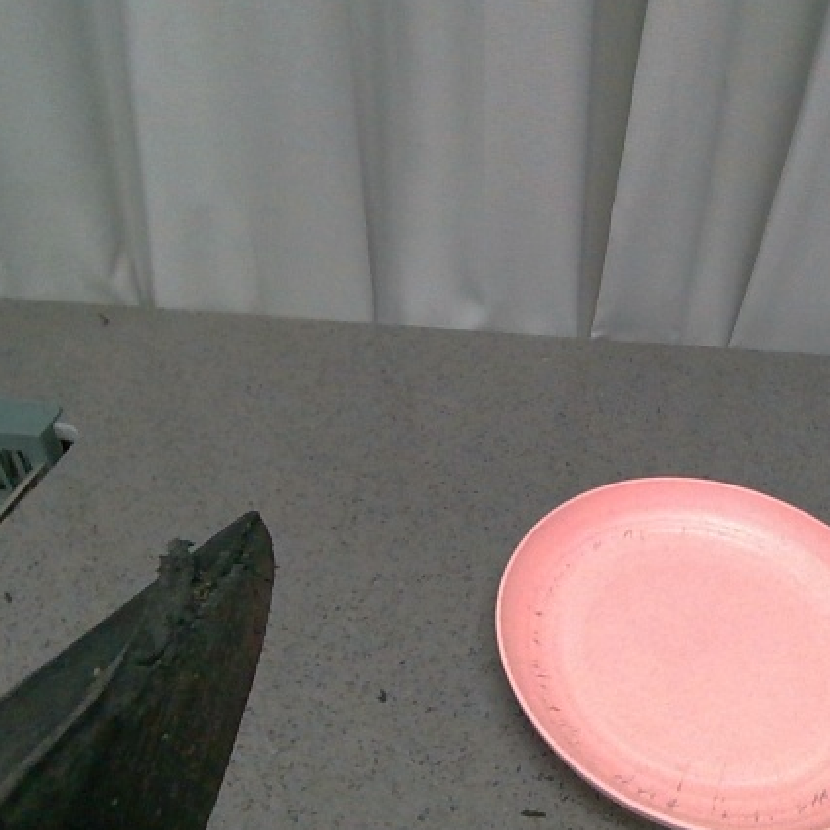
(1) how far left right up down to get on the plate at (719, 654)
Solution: Right: 97 millimeters, then down: 264 millimeters.
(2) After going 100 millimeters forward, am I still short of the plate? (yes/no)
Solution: Yes.
